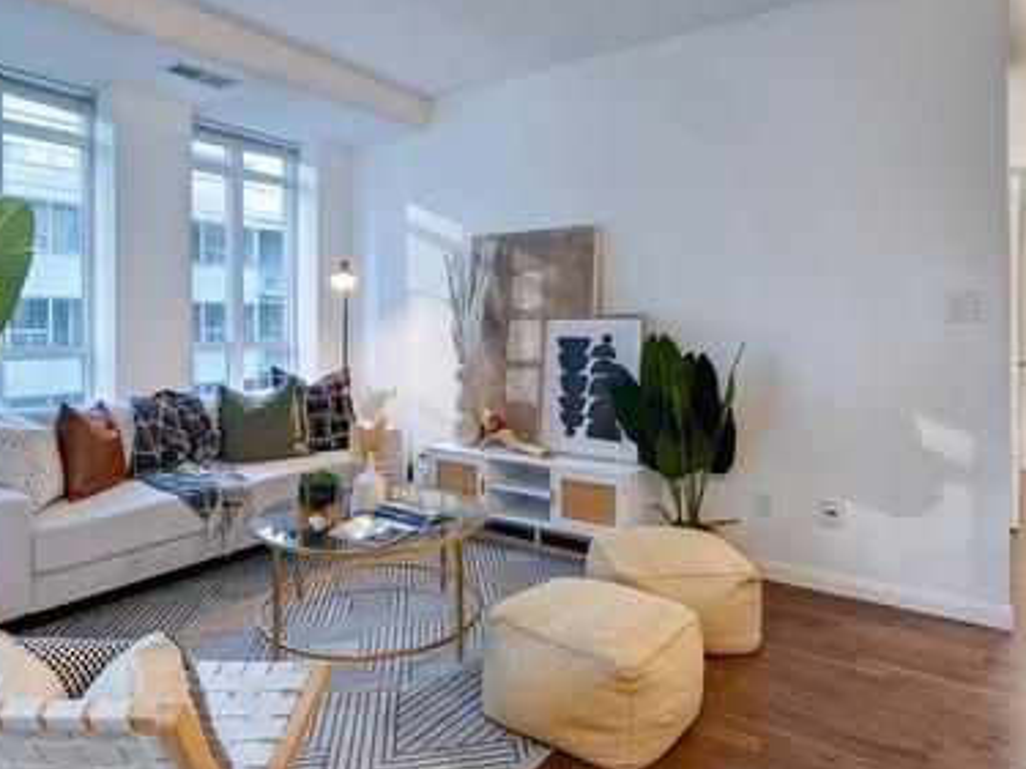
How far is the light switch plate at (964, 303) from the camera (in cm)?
288.5
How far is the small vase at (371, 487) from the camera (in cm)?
292.6
